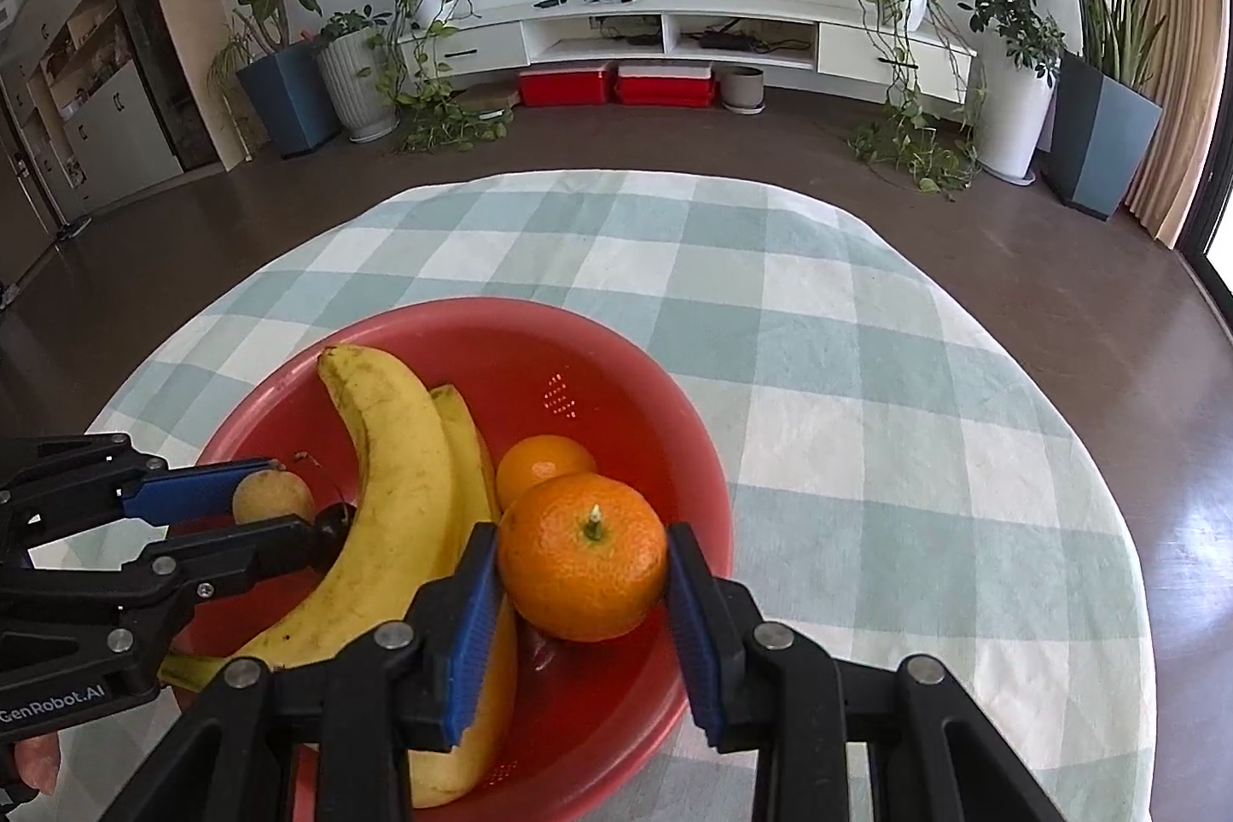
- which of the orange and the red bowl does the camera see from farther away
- the red bowl
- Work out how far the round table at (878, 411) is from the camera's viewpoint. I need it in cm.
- 21.1 cm
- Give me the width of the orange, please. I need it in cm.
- 3.5 cm
